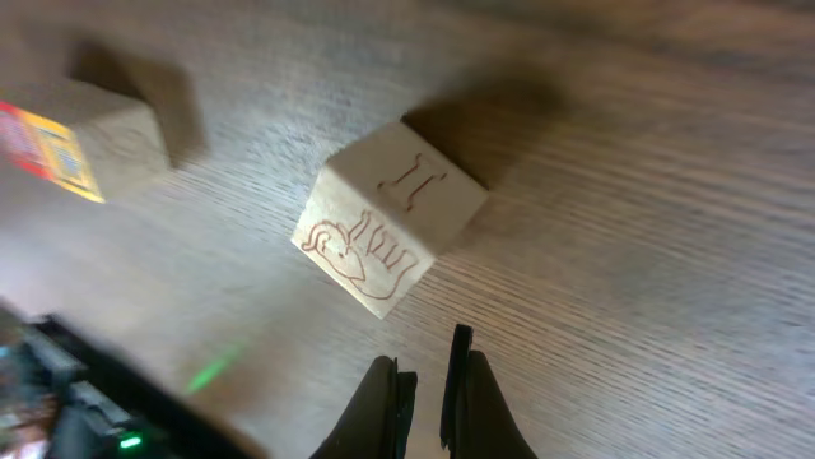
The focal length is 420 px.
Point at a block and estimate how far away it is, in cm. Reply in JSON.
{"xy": [395, 199], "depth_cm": 8.7}
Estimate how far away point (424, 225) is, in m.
0.09
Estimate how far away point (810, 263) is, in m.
0.08
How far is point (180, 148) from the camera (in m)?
0.16
